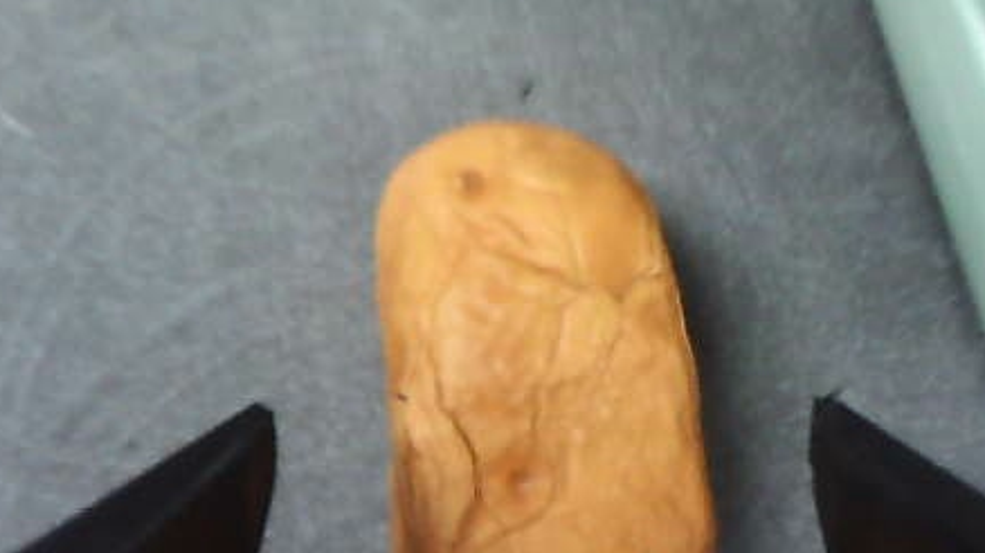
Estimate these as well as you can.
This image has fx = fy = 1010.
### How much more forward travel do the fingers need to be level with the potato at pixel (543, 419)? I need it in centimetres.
1.8 centimetres.

